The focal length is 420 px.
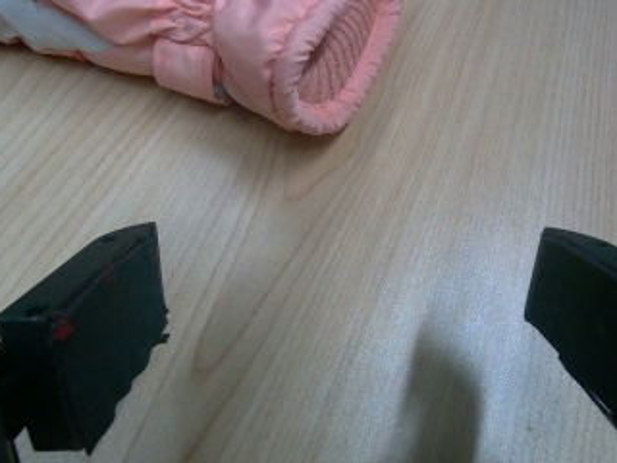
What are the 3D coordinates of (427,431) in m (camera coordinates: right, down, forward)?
(0.030, 0.050, 0.104)

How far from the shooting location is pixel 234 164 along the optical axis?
14.1 cm

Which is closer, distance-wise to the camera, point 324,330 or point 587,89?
point 324,330

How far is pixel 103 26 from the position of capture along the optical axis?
137 millimetres

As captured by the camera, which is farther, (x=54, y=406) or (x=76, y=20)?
(x=76, y=20)

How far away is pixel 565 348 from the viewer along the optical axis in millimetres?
83

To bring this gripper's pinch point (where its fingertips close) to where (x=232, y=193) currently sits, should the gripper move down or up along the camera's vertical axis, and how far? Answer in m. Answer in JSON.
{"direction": "up", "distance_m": 0.020}

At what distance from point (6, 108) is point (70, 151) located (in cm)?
3.3

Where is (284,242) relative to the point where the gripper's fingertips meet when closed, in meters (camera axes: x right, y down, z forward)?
(-0.016, -0.004, 0.014)

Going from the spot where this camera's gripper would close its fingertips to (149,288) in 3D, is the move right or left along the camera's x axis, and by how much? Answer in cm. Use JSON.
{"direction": "left", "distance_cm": 4.1}

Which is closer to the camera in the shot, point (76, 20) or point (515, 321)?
point (515, 321)

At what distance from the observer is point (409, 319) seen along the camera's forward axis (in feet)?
0.39

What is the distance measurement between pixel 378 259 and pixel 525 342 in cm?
4.7

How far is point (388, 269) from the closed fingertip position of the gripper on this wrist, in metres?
0.02

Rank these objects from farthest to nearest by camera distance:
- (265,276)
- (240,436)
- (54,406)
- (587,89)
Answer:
(587,89), (265,276), (240,436), (54,406)

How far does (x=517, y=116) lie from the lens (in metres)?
0.16

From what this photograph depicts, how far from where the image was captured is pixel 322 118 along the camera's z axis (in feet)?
0.44

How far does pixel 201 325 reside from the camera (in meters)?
0.11

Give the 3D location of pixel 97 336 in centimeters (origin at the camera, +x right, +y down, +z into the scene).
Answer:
(-3.4, 1.7, 6.7)

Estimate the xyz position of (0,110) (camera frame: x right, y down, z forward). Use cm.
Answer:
(-10.9, -4.3, 14.7)

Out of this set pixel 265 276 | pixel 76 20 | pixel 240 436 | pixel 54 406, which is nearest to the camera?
pixel 54 406

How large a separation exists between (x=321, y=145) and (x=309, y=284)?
5.3 cm

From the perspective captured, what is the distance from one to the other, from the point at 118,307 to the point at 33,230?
0.236 ft

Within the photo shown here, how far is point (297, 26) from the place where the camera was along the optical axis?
0.376ft

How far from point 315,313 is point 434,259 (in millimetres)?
41

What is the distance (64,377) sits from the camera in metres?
0.06

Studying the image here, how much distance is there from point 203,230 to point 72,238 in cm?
3.9
